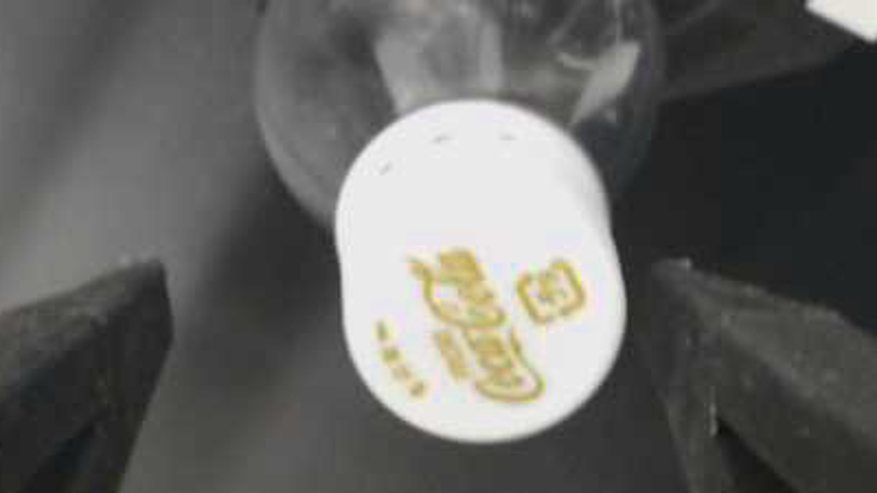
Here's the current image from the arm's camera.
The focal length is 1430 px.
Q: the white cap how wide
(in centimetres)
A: About 2.8 centimeters
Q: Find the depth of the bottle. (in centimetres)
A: About 19.7 centimeters
